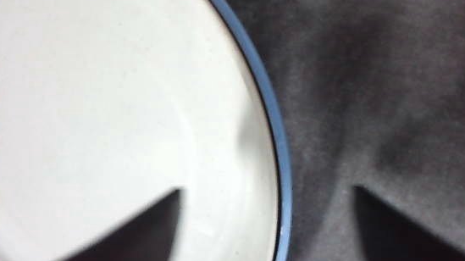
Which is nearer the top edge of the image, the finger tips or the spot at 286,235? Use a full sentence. The finger tips are closer to the top edge than the spot at 286,235.
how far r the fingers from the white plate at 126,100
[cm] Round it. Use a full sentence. From the end effector fingertips to the white plate at 126,100 it is 7 centimeters.
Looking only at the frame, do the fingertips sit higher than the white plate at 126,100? No.
